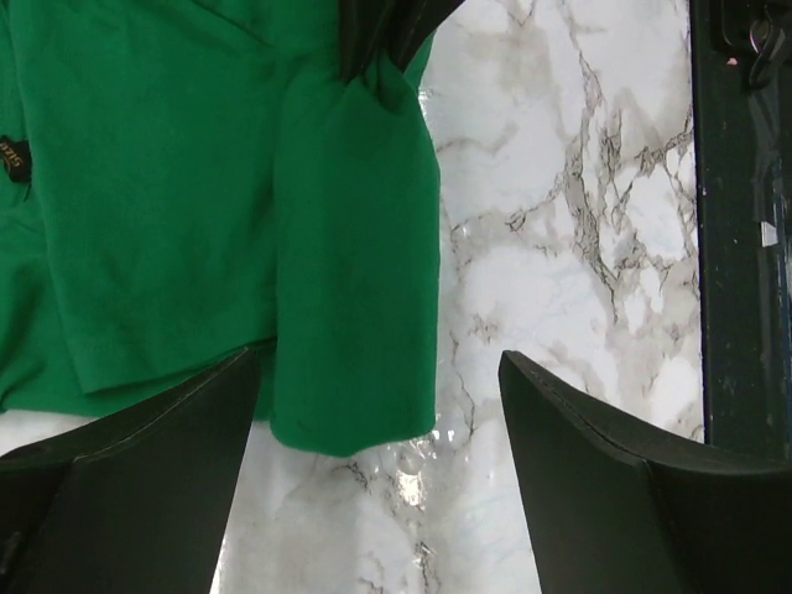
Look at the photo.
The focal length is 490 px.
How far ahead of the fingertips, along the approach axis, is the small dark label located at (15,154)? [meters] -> 0.086 meters.
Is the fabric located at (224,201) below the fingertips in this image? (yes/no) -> No.
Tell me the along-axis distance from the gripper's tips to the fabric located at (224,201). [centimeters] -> 8.8 centimeters.
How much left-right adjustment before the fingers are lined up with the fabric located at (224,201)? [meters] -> Left by 0.070 meters.
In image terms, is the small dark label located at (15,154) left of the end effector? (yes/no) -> Yes.
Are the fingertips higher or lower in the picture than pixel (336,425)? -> Higher.
